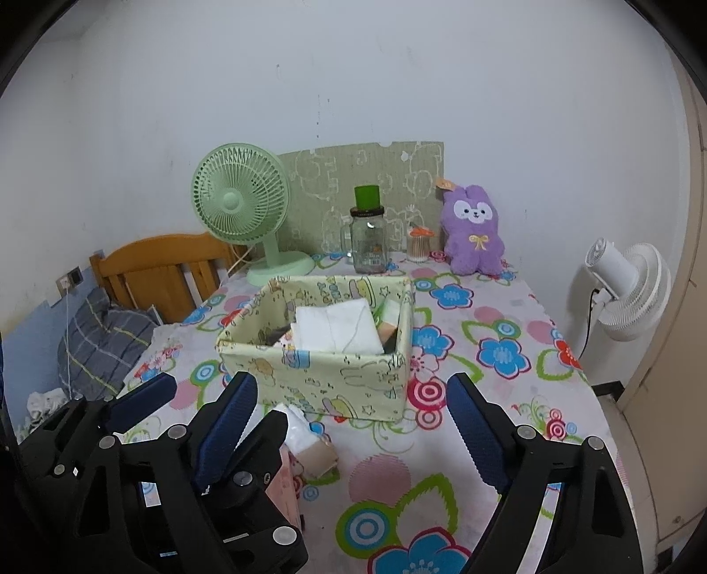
Is the distance from the camera to the flowered cloth seen at [499, 322] greater than the distance to the surface at [544, 361]?
Yes.
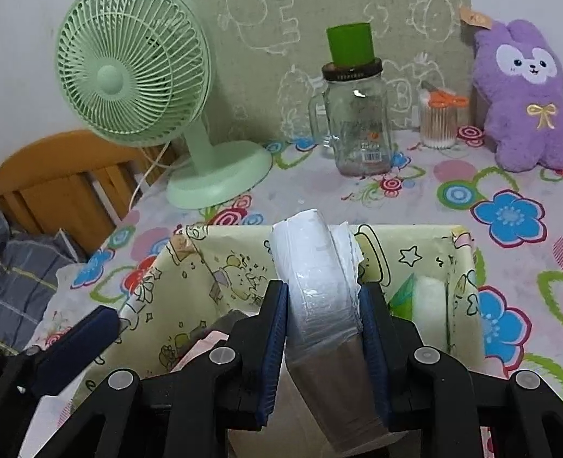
Is the distance from the camera to the purple plush rabbit seen at [528, 96] greater than the distance to the white plastic-wrapped tissue pack seen at [316, 270]?
Yes.
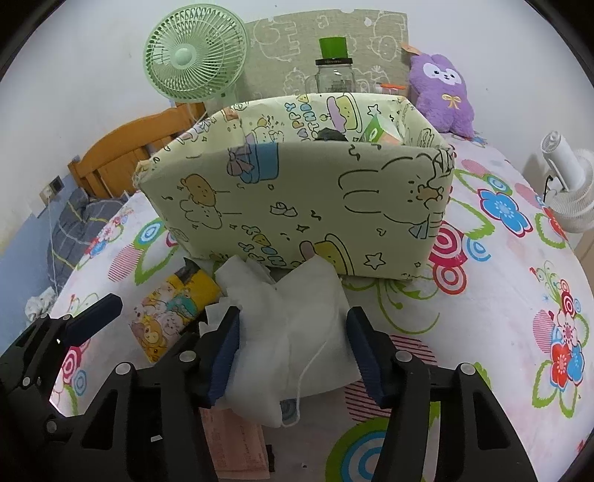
Is the distance from the camera to the surface at [218, 125] greater than the distance to the white cloth seen at [293, 333]?
Yes.
